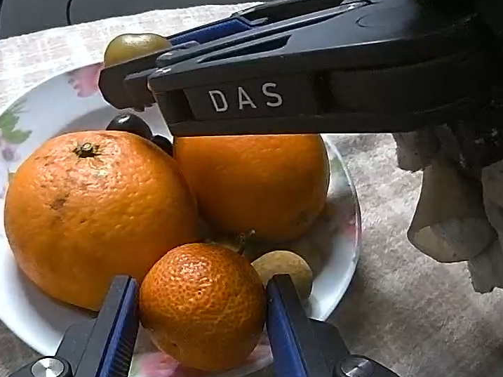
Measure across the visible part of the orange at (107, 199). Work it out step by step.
Physical span: about 6.7 cm
Edge pixels: (20, 267), (166, 155)
Span in pixels = sqrt((166 - 20)^2 + (267 - 155)^2) = 184 px
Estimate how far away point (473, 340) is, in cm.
18.0
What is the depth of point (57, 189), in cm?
13.6
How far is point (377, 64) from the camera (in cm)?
7.5
